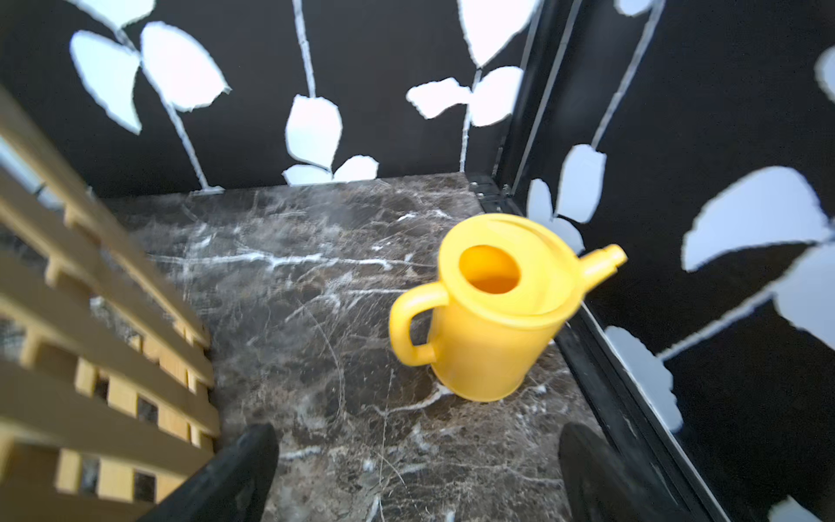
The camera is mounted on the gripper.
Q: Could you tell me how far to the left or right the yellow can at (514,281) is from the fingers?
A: Right by 6.7 centimeters.
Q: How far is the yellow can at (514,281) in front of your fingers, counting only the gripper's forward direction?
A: 11.1 centimeters.
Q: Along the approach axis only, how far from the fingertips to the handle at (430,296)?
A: 10.3 centimeters.
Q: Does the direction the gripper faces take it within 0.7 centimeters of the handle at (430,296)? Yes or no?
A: No.
